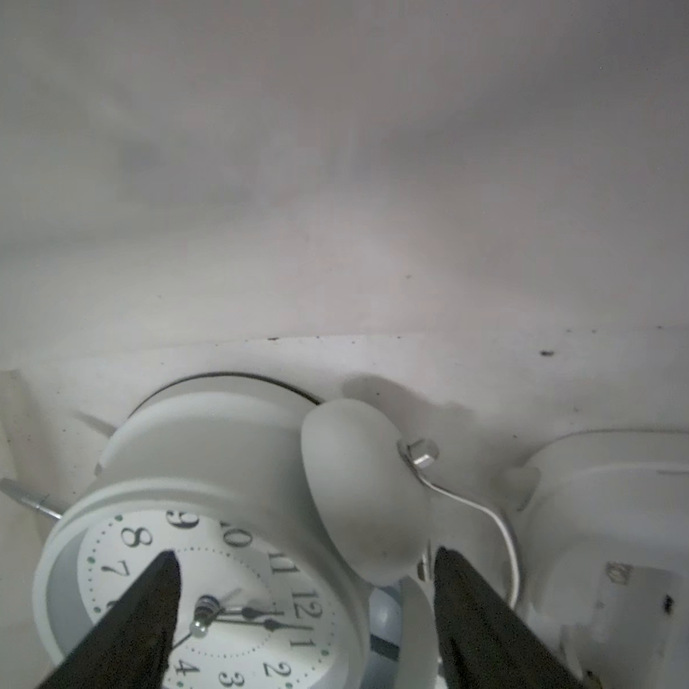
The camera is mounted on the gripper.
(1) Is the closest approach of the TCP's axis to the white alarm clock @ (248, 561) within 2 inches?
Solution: yes
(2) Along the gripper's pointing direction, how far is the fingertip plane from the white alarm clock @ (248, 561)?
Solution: 0.6 inches more.
